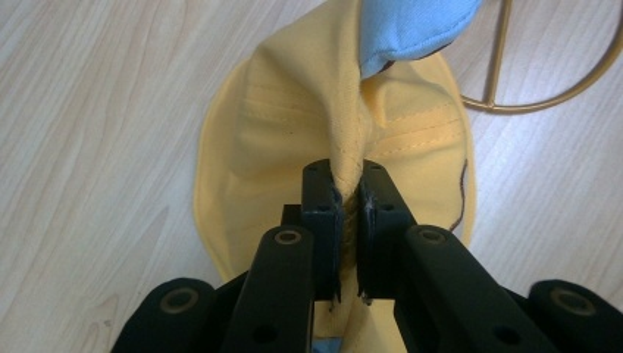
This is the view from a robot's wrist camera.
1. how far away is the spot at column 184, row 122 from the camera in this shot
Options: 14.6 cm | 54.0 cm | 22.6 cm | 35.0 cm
22.6 cm
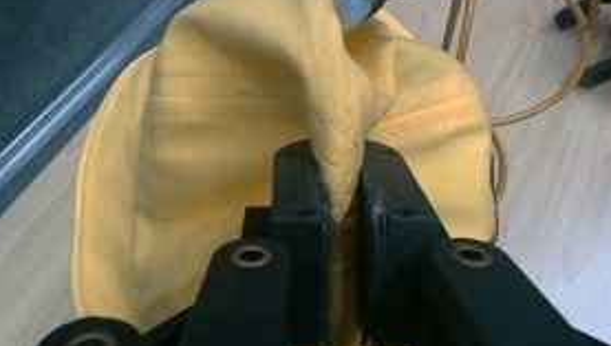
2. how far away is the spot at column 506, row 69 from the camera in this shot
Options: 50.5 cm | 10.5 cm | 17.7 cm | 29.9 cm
50.5 cm
